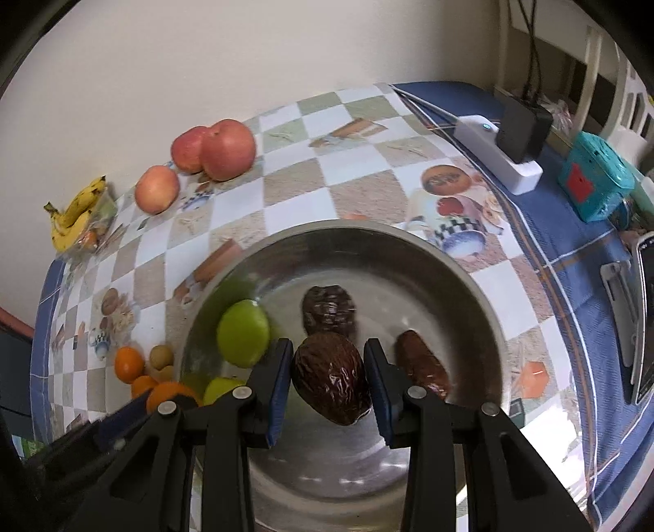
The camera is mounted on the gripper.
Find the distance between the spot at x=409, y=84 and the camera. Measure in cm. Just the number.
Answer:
32.9
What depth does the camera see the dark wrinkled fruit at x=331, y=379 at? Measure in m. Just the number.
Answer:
0.099
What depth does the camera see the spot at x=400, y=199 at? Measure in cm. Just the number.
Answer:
21.0
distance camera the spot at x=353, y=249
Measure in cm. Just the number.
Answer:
18.8
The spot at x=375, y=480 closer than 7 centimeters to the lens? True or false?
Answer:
false
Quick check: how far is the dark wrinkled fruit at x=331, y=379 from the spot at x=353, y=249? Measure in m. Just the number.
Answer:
0.111
